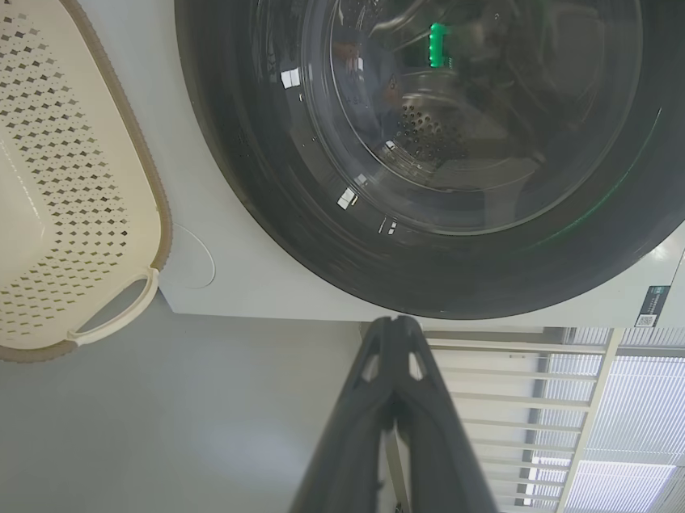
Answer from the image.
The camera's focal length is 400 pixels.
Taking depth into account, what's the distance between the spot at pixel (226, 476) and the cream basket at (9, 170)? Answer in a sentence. From the spot at pixel (226, 476) to the cream basket at (9, 170) it is 0.618 m.
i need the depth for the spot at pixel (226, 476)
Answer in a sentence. Measured from the camera, the spot at pixel (226, 476) is 0.776 m away.
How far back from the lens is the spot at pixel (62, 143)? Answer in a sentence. The picture puts the spot at pixel (62, 143) at a depth of 0.432 m.
